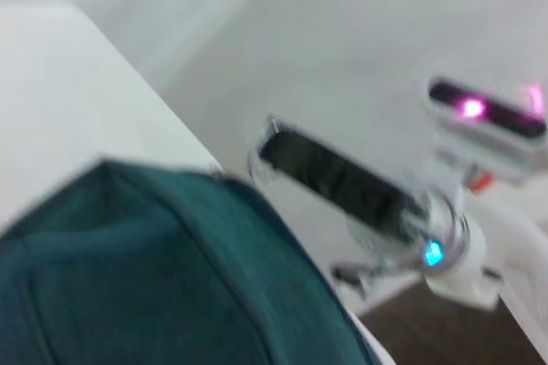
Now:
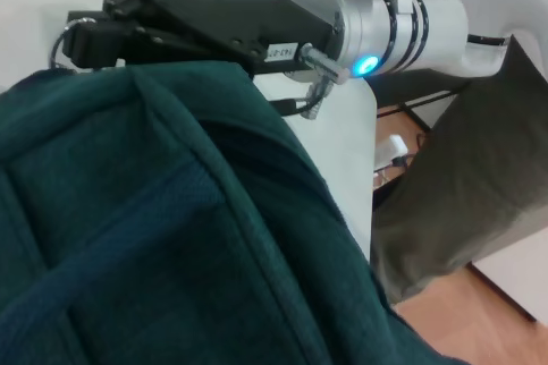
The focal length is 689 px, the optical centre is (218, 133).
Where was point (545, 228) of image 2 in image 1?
out of view
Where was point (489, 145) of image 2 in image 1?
out of view
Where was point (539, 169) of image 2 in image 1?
out of view
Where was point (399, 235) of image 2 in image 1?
out of view
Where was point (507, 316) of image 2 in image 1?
out of view
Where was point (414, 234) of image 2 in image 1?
out of view
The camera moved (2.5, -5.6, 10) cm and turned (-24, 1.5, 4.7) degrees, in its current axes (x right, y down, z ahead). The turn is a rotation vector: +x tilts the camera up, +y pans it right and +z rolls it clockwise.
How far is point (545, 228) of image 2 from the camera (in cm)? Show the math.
Match in image 1: out of view, so can't triangulate
Depth by eye ≈ 188.0 cm
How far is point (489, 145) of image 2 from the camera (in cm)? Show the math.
Match in image 1: out of view, so can't triangulate
Depth by eye ≈ 89.3 cm
